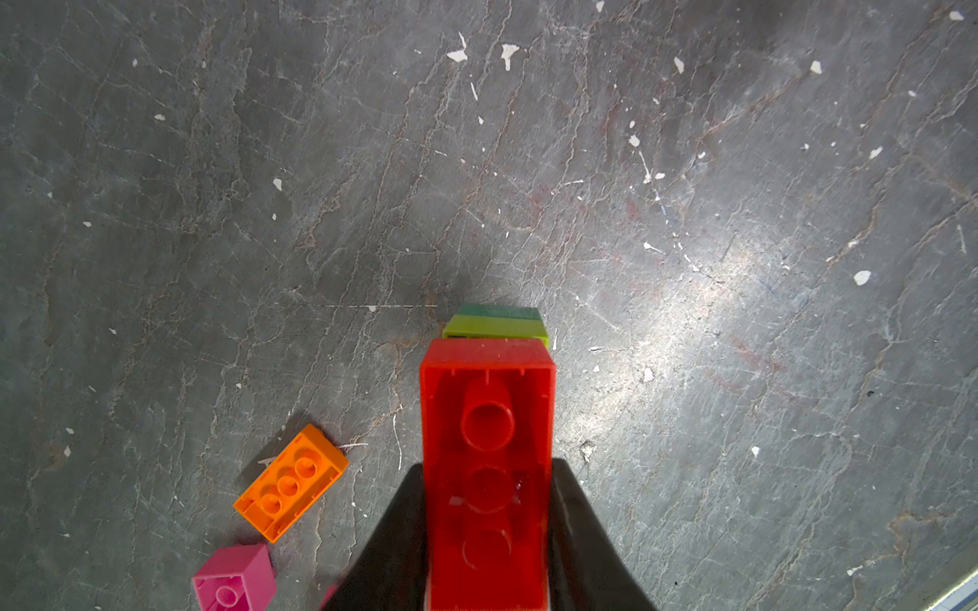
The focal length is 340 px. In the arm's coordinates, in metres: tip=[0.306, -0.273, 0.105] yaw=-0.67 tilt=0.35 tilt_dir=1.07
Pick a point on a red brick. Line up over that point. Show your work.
Red brick: pixel (487, 424)
Going straight down, the gripper lands at: (488, 486)
Gap right in the picture ~ 0.001 m
Gap up in the picture ~ 0.025 m
Picture right, in the arm's axes = (cos(yaw), sin(yaw)) = (cos(-0.67), sin(-0.67)) = (0.784, -0.621)
Picture up, in the arm's axes = (-sin(yaw), cos(yaw)) = (0.621, 0.784)
Move = gap right * picture right + gap up * picture up = 0.001 * (0.784, -0.621) + 0.025 * (0.621, 0.784) = (0.016, 0.019) m
New position = tip + move = (0.306, -0.273) + (0.016, 0.019) = (0.322, -0.254) m
Length of the move = sqrt(0.016**2 + 0.019**2) = 0.025 m
Lined up before moving (within 0.02 m)? 0.025 >= 0.02, so no
